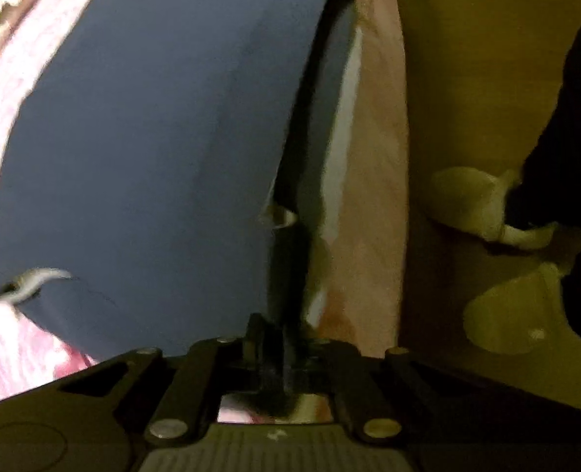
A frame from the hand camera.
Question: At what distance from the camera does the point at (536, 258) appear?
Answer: 28 inches.

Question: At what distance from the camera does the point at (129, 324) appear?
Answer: 8 inches.

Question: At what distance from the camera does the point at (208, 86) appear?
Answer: 8 inches.

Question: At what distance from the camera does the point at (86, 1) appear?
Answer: 16 inches.

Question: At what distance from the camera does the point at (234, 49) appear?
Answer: 8 inches.

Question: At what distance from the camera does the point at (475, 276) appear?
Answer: 30 inches.

